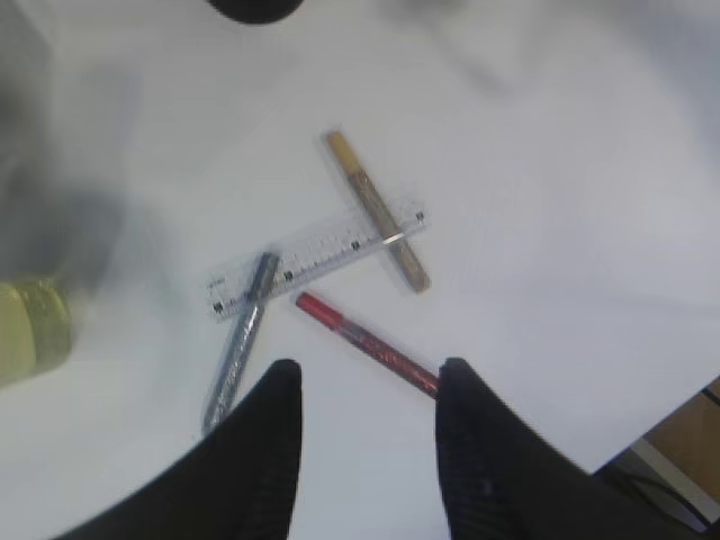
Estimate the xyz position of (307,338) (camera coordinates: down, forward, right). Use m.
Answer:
(0.060, 0.382, -0.037)

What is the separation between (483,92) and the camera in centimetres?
40.9

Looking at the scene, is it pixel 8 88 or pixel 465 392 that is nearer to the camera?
pixel 465 392

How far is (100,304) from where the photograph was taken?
1.194ft

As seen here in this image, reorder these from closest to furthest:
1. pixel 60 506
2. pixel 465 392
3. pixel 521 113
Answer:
pixel 465 392 < pixel 60 506 < pixel 521 113

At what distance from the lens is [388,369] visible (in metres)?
0.389

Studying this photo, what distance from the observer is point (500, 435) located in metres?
0.086

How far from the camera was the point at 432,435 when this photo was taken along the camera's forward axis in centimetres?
39.1

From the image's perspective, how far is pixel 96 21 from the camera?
37.4 centimetres

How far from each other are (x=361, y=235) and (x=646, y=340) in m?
0.229

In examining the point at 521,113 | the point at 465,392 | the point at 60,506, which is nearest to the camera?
the point at 465,392

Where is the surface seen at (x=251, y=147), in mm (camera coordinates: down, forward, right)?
(-71, 383, -76)

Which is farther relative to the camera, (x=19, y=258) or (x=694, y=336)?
(x=694, y=336)

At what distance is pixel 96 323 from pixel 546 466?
1.139 ft

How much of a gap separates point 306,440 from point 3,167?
267 millimetres

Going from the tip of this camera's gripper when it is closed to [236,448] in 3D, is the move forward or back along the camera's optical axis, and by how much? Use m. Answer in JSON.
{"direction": "back", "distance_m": 0.038}

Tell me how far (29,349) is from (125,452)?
10.0cm

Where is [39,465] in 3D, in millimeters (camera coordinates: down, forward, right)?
(135, 354, -203)

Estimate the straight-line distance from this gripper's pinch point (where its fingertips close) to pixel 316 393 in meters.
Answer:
0.270

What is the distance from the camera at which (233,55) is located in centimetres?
38.5

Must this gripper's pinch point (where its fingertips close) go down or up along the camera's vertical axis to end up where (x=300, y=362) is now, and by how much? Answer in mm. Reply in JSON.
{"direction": "down", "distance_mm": 45}

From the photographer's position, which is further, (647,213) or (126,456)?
(647,213)

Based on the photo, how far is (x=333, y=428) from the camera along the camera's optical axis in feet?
1.250

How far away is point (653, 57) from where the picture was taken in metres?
0.429

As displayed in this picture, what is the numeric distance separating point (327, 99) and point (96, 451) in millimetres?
280

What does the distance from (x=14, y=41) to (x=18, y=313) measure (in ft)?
0.622

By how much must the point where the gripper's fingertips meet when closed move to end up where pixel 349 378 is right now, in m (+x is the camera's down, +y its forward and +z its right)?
(0.057, 0.264, -0.010)
